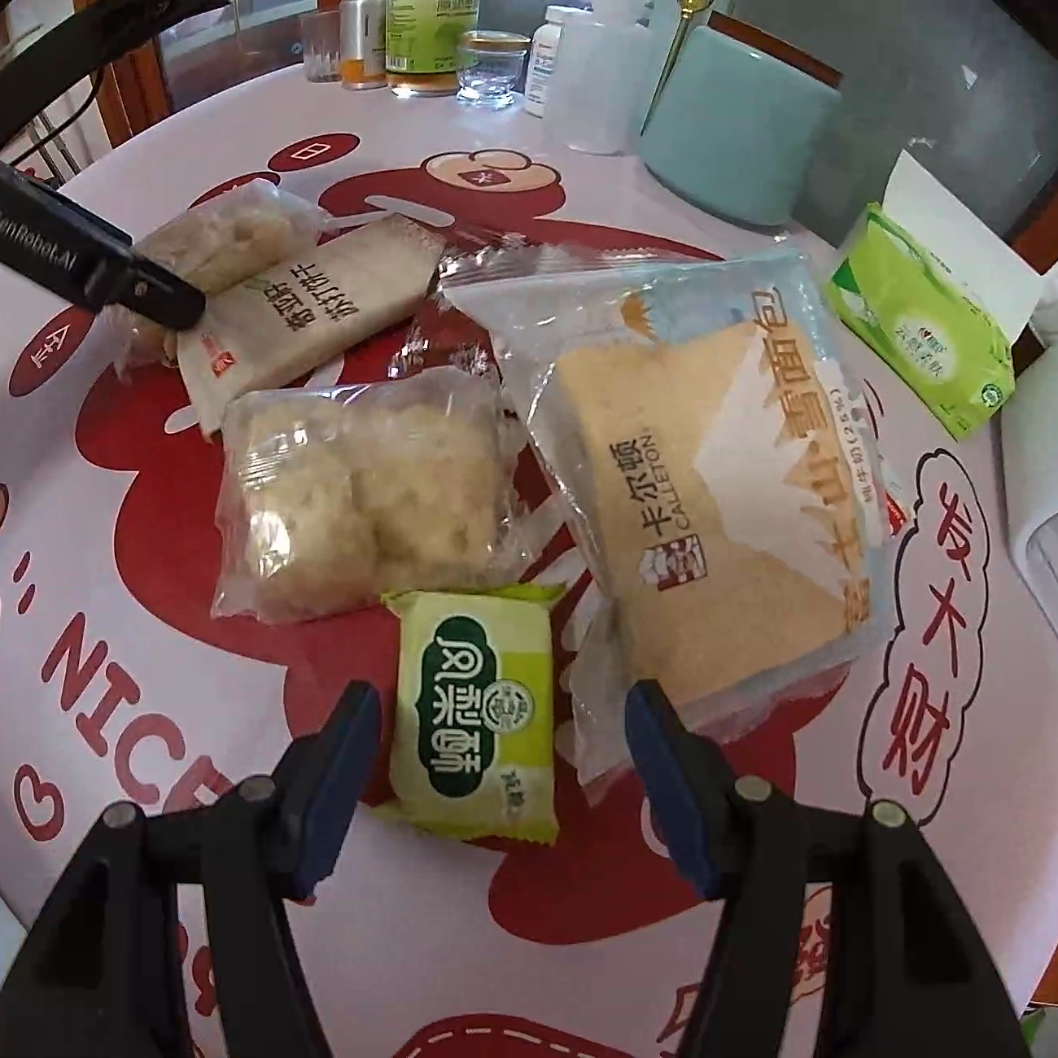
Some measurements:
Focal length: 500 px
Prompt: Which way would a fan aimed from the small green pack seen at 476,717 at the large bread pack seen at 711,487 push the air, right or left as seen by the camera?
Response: Right.

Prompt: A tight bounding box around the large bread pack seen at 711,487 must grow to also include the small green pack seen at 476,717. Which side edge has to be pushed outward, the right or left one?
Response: Left.

